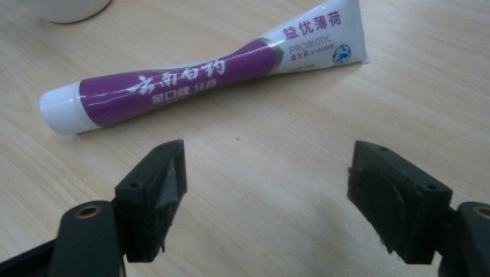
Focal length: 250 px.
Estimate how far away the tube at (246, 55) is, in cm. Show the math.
True size ≈ 19.4 cm
Endpoints: (41, 108), (361, 27)
Apparent size = √((361 - 41)² + (108 - 27)²) = 330 px
Distance = focal length · true size / apparent size = 250 · 19.4 / 330 = 14.7 cm
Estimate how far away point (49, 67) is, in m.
0.195
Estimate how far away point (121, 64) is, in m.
0.189
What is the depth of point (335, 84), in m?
0.162
